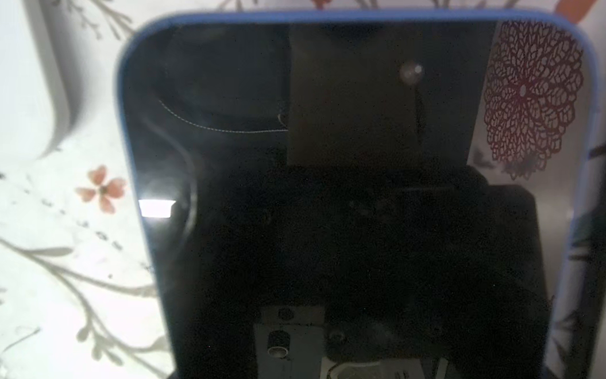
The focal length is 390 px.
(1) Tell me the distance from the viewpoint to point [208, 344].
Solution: 3.0 inches
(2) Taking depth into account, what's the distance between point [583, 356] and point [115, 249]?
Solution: 4.5 inches
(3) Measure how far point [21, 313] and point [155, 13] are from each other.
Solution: 3.2 inches
